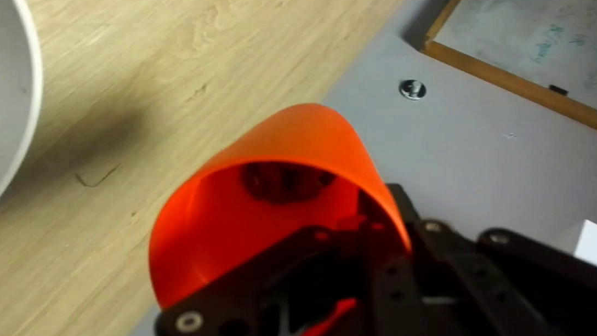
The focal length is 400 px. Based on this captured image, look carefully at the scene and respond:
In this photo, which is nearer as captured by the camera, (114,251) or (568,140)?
(114,251)

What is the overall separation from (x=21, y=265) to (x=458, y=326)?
308 millimetres

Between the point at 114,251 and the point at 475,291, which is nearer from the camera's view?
the point at 475,291

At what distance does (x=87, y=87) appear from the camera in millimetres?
262

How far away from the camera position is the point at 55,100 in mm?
247

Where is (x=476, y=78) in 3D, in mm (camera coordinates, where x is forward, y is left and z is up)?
(1149, -508, 256)

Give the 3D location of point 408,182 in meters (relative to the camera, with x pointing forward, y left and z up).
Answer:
(1.002, -0.273, -0.037)

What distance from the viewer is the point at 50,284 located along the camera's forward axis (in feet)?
1.061

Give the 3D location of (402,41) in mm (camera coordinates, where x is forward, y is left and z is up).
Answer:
(1222, -313, 381)

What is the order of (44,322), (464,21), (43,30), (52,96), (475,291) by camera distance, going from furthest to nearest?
(464,21)
(44,322)
(52,96)
(43,30)
(475,291)

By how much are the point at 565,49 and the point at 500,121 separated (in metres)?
0.339

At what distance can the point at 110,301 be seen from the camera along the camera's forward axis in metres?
0.419

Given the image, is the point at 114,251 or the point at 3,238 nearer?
the point at 3,238

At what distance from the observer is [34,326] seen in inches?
13.02

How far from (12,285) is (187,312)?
10.79 inches

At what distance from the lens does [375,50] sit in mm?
1210

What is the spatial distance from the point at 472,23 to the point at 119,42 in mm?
1217

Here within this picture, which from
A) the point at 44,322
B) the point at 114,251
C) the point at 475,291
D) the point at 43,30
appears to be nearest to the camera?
the point at 475,291

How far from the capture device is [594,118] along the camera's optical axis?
105.7 cm

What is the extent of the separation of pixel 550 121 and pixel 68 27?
1.167m

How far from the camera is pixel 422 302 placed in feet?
0.285

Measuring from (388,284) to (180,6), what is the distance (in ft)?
0.908

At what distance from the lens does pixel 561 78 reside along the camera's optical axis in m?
1.126
